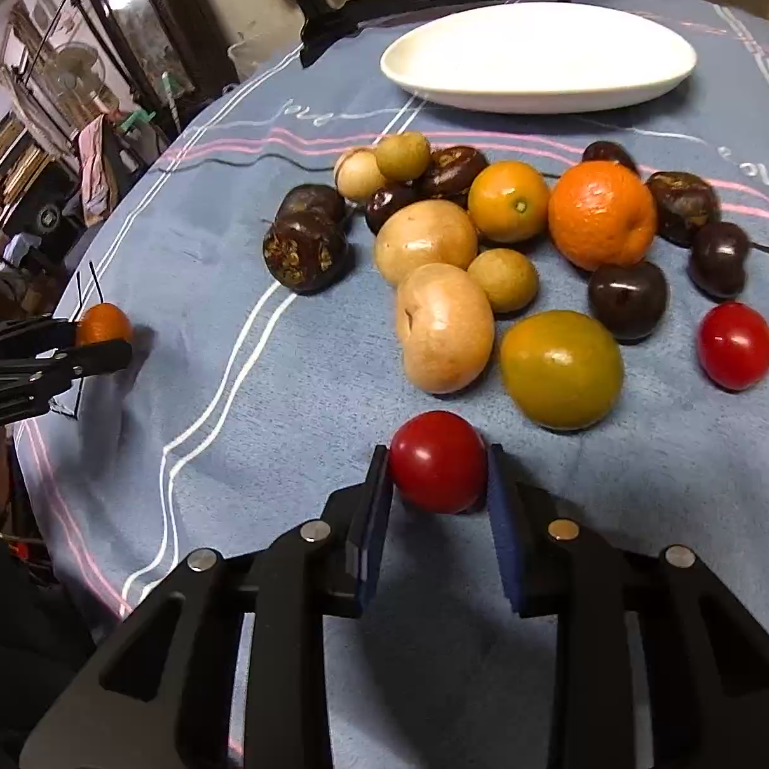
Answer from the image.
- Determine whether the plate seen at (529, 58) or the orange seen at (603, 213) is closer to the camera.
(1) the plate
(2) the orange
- 2
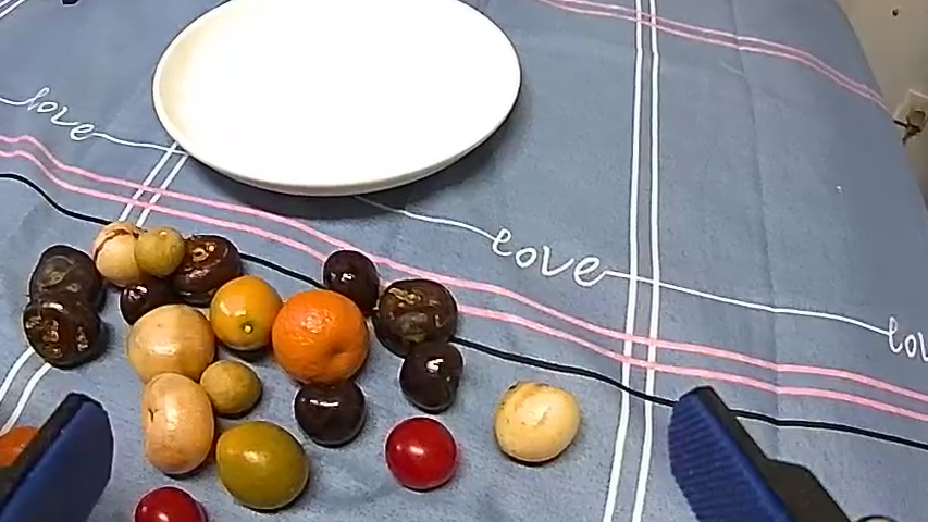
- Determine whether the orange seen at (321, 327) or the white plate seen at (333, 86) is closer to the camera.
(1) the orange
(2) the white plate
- 1
